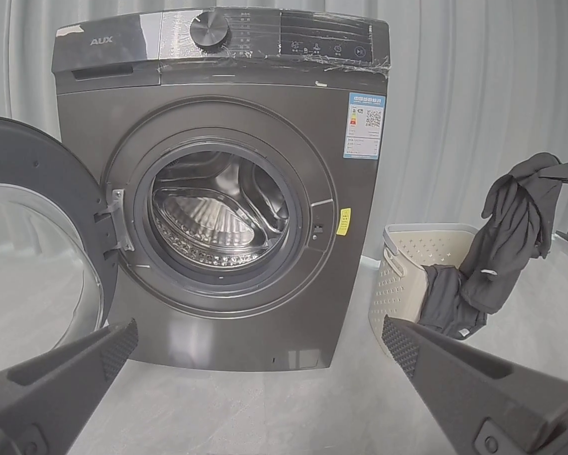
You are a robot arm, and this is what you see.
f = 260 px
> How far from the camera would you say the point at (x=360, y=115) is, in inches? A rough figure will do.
16 in
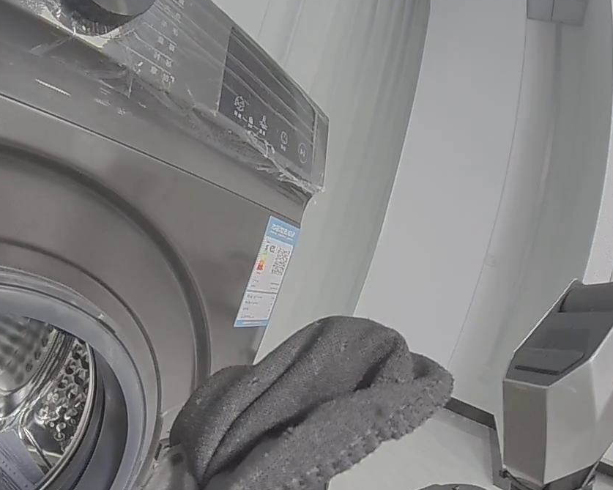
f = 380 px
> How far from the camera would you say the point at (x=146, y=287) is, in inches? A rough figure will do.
10 in
